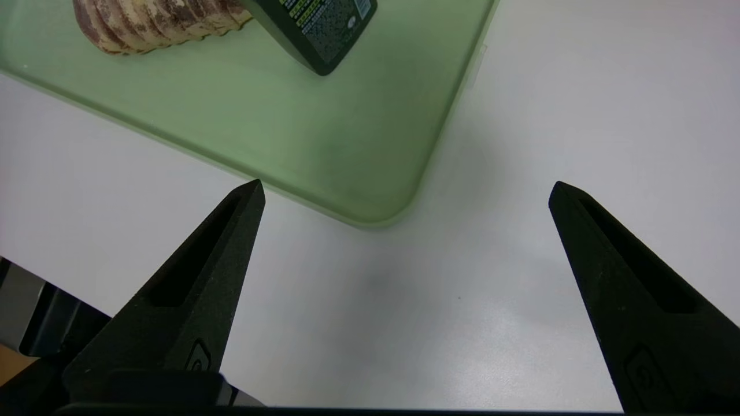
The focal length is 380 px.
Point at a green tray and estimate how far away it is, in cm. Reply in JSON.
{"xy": [324, 151], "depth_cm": 25.9}
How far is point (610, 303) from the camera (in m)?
0.086
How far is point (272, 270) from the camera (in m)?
0.264
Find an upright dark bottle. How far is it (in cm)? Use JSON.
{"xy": [317, 29], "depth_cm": 21.2}
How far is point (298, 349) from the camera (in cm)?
25.8
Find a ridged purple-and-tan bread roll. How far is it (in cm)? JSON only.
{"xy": [150, 22], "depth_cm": 25.2}
